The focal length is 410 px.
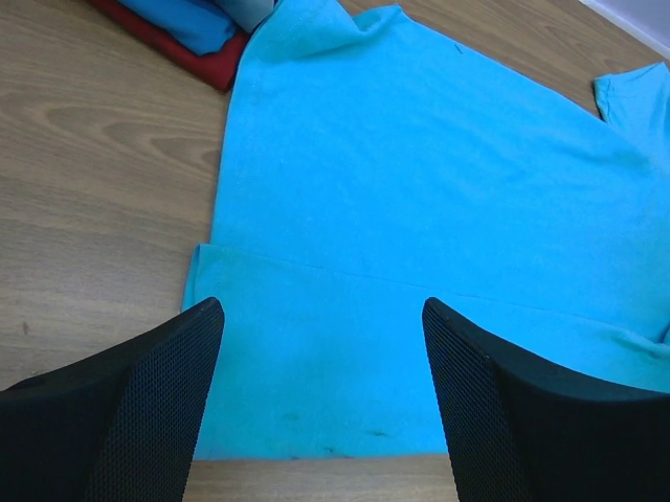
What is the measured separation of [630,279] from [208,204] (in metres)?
0.381

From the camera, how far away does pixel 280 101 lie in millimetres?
261

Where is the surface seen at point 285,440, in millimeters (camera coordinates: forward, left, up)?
(219, 28, -99)

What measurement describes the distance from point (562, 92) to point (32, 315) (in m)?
0.459

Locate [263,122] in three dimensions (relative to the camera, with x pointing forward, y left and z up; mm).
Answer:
(253, 46, 82)

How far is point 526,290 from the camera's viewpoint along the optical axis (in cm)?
31.8

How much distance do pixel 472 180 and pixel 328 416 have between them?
0.205 metres

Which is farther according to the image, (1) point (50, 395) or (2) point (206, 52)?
(2) point (206, 52)

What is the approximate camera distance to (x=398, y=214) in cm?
28.2

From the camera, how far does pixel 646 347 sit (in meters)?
0.358

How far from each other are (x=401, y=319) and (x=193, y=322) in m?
0.168

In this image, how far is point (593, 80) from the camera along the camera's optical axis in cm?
42.7

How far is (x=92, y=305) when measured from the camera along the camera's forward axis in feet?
0.643

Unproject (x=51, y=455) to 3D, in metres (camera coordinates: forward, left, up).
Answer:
(0.062, 0.044, -0.031)

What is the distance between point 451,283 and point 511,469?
0.219 metres

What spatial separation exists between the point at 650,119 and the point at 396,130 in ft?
1.158

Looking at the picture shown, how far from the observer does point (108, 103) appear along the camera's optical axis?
21.8 cm

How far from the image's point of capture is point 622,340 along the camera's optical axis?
0.349m

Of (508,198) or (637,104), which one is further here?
(637,104)

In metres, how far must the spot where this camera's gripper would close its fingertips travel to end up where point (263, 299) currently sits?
0.089

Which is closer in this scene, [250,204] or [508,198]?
[250,204]

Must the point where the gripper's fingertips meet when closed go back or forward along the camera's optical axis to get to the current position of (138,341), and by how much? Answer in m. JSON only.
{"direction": "back", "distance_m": 0.048}

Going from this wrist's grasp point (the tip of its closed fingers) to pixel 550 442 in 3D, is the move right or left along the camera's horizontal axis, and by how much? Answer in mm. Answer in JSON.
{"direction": "right", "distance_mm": 38}

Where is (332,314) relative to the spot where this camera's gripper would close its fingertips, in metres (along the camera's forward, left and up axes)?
(0.097, -0.003, -0.016)

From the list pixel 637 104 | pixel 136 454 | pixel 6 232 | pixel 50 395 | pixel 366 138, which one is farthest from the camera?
pixel 637 104

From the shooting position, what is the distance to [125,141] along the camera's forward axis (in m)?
0.218

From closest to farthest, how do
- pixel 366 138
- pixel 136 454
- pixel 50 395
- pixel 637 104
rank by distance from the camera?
pixel 50 395, pixel 136 454, pixel 366 138, pixel 637 104
